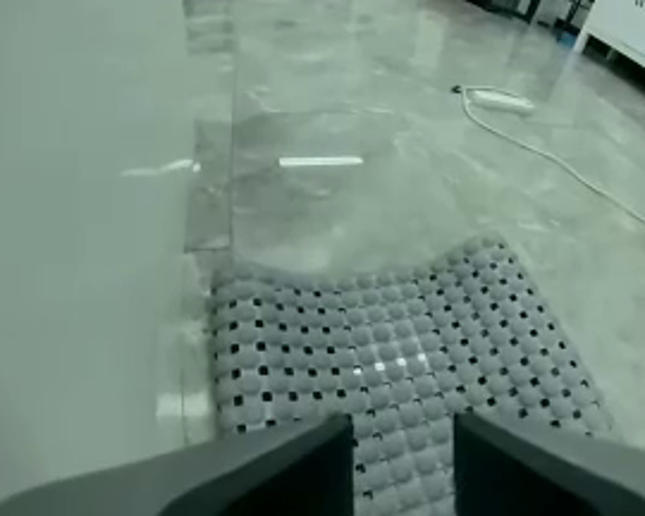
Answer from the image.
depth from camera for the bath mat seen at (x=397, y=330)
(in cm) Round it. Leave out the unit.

44

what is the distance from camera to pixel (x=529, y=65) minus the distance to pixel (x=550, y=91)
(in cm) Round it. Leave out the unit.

19

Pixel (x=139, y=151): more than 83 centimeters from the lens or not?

no

